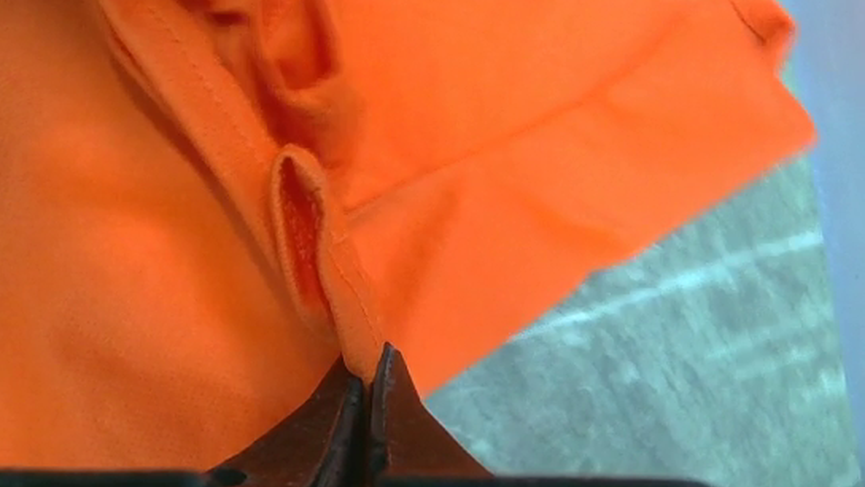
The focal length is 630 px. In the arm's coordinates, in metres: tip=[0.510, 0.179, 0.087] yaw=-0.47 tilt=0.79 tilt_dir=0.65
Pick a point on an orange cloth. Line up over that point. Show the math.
Orange cloth: pixel (199, 151)
Going straight down, the gripper lands at: (299, 307)
Error right in the picture ≈ -0.030 m
Error up in the picture ≈ 0.051 m
Picture right, in the arm's axes = (cos(yaw), sin(yaw)) = (cos(-0.47), sin(-0.47)) = (0.892, -0.453)
Picture up, in the arm's axes = (-sin(yaw), cos(yaw)) = (0.453, 0.892)
Move = error right * picture right + error up * picture up = -0.030 * (0.892, -0.453) + 0.051 * (0.453, 0.892) = (-0.004, 0.059) m
New position = tip + move = (0.510, 0.179) + (-0.004, 0.059) = (0.506, 0.238) m
Distance to move = sqrt((-0.004)^2 + 0.059^2) = 0.059 m
Lined up already (within 0.02 m)? 0.059 >= 0.02, so no
